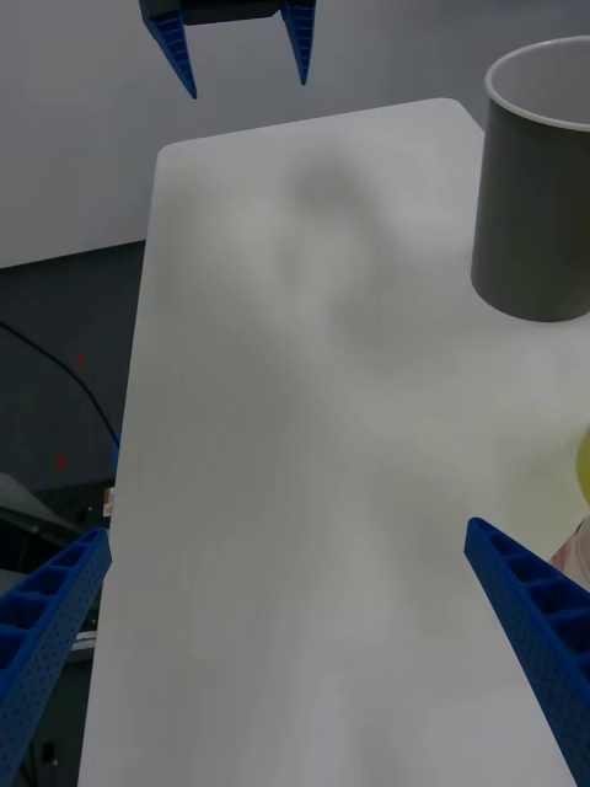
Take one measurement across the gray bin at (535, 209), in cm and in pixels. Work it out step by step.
Physical span: about 28.0 cm
Edges: (530, 46), (530, 320)
Apparent span = 320 - 46 = 274 px
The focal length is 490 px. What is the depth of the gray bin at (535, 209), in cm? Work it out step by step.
Distance from the camera = focal length * physical span / apparent span = 490 * 28.0 / 274 = 50.1 cm
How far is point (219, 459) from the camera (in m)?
0.492
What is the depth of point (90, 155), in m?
1.815
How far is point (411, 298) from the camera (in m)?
0.615
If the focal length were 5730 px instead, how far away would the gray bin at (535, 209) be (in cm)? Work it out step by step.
Distance from the camera = focal length * physical span / apparent span = 5730 * 28.0 / 274 = 585.5 cm
